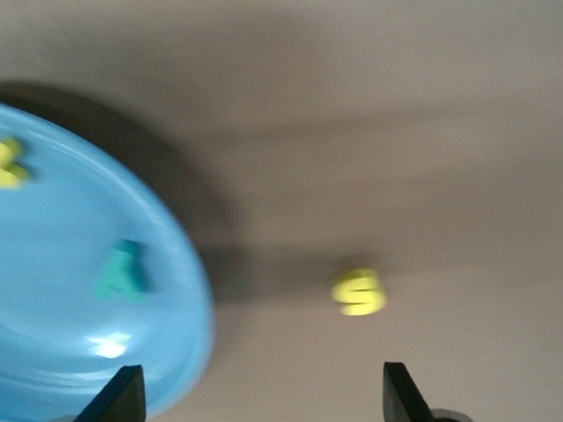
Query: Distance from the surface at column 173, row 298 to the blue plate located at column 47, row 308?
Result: Estimated: 74 mm.
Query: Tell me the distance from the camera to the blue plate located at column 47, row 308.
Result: Close to 228 mm.
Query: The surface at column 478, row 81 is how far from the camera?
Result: Somewhere near 163 mm.
